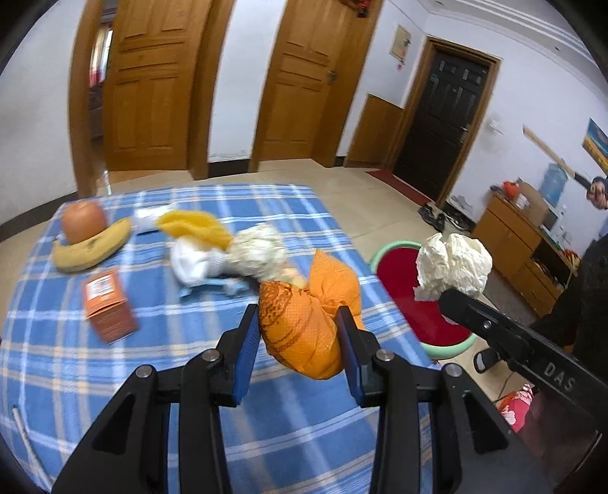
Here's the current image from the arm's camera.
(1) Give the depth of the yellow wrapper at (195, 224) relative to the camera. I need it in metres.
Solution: 0.215 m or so.
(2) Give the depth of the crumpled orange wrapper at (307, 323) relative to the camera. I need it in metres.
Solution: 0.103 m or so.
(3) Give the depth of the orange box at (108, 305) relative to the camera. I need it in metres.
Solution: 0.142 m or so.
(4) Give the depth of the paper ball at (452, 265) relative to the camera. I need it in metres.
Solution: 0.126 m or so.
